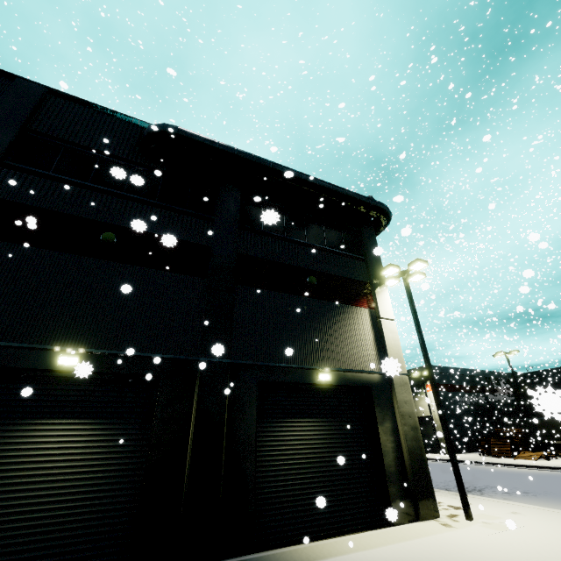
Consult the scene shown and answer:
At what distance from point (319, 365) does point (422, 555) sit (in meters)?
5.63

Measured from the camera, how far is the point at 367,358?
12016mm

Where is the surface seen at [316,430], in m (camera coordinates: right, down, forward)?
(1.30, 5.38, 10.03)

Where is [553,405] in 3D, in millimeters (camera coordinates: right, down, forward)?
(1527, 698, 1568)

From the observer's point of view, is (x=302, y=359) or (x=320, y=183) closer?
(x=302, y=359)

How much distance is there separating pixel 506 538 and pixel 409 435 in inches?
139

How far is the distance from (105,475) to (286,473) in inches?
202

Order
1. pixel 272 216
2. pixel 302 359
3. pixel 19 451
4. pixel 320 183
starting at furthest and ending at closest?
pixel 320 183
pixel 302 359
pixel 19 451
pixel 272 216

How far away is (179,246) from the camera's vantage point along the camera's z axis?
10.6 meters

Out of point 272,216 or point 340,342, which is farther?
point 340,342

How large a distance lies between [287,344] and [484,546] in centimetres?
762

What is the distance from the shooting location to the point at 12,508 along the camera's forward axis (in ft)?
20.7

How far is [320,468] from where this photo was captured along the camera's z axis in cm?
951

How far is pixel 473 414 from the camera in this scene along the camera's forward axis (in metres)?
39.8

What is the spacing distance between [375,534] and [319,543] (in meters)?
1.93

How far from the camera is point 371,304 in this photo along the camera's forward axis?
13586 millimetres

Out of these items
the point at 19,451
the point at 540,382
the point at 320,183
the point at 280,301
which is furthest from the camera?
the point at 540,382

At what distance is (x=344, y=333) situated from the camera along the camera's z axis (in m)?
12.1

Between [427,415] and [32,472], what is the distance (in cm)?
4405

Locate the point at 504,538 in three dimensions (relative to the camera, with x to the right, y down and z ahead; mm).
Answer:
(6347, 7316, 7949)

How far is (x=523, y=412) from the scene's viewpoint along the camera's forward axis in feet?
146

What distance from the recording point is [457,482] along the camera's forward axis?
10133mm

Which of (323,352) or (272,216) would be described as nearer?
(272,216)
